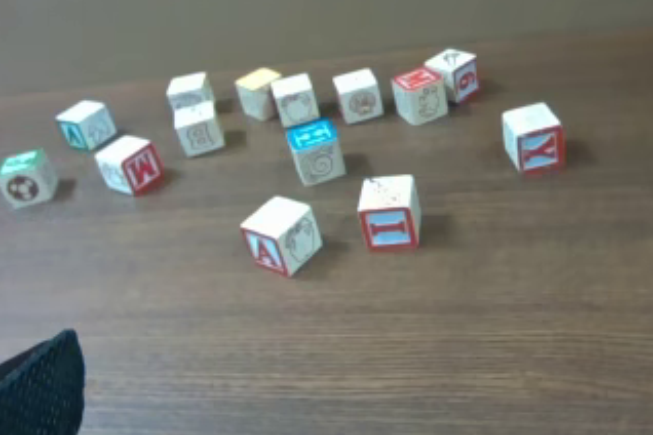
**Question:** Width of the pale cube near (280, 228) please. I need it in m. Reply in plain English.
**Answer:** Edge to edge, the pale cube near (280, 228) spans 0.045 m.

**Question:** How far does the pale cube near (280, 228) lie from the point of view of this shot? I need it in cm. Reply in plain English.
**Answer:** The distance from the camera to the pale cube near (280, 228) is 36.4 cm.

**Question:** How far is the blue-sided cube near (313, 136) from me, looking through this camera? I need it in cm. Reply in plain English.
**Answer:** The blue-sided cube near (313, 136) appears at a camera distance of 44.1 cm.

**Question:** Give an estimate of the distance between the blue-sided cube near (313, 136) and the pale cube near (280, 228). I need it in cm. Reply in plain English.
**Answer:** A string stretched from the blue-sided cube near (313, 136) to the pale cube near (280, 228) would measure 9.2 cm.

